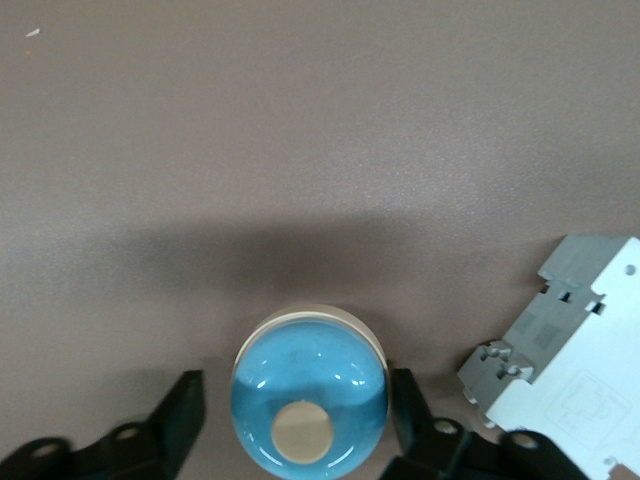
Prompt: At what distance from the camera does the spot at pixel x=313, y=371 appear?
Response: around 12.9 cm

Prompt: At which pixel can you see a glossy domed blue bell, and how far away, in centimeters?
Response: x=309, y=400, 12.7 cm

